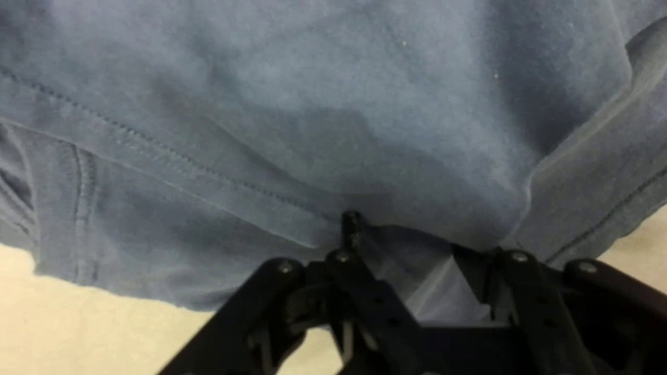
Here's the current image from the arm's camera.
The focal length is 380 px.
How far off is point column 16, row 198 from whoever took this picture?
142 mm
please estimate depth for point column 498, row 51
123 mm
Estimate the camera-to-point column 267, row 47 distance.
120 mm
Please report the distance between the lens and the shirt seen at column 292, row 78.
123 mm
